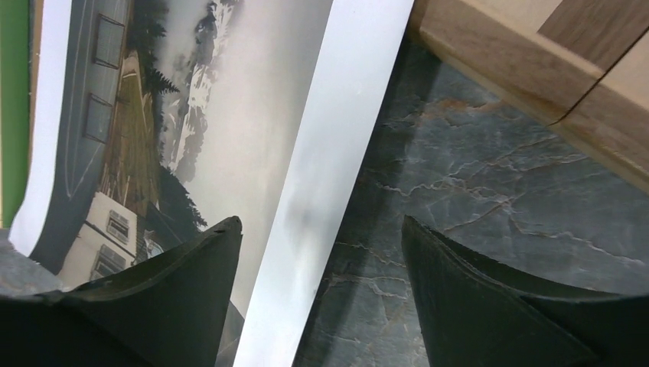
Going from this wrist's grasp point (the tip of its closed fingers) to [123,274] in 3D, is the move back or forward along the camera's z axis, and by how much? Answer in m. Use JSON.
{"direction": "back", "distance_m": 0.067}

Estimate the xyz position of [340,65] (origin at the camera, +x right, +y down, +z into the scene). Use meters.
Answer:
(0.008, -0.055, 0.153)

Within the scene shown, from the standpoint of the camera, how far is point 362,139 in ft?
0.50

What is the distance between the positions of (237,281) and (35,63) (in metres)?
0.26

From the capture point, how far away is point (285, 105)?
0.17 metres

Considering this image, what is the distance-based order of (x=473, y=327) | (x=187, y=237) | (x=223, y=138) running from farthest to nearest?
(x=187, y=237), (x=223, y=138), (x=473, y=327)

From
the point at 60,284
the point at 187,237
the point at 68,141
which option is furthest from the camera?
the point at 60,284

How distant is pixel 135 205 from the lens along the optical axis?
23.5 cm

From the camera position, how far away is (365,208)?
0.605 feet

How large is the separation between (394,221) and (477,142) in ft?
0.19

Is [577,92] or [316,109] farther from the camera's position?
[316,109]

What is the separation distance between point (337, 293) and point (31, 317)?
16.5 cm

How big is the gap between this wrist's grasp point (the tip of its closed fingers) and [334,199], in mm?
17

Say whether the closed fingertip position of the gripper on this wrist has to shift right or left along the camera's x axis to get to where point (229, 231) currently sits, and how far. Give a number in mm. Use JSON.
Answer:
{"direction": "left", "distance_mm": 36}

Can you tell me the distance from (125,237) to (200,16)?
0.16 m

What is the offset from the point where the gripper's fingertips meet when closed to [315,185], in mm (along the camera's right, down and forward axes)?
(-2, -17, 15)

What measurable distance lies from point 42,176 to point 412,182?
314 mm

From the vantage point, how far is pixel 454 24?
13.6 centimetres

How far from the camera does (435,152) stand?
168 mm

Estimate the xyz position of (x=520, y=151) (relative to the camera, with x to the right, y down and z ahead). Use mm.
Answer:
(92, -15, 153)

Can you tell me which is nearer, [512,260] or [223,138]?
[512,260]

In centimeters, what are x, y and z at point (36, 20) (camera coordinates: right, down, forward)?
(-23.7, -13.6, 27.1)

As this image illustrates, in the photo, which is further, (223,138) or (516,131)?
(223,138)

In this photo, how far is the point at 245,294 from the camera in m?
0.19

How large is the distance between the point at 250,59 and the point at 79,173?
0.19 meters

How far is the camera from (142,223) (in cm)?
23.2

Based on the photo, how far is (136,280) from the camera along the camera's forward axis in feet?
0.25
